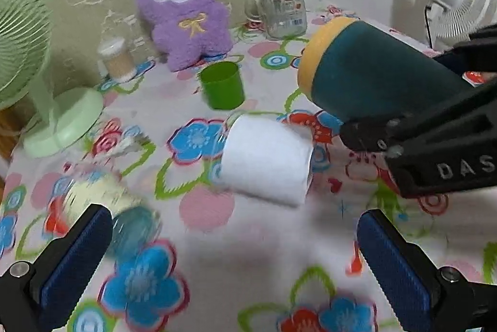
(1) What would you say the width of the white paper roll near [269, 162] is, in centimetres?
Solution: 7.0 cm
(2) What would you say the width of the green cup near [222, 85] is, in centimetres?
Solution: 5.1 cm
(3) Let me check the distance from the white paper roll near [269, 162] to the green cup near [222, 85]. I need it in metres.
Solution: 0.156 m
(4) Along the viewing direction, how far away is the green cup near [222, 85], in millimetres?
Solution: 355 mm
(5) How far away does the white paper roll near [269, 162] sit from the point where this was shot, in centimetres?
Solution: 22.5 cm
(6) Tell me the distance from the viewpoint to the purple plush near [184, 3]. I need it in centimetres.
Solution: 44.3 cm
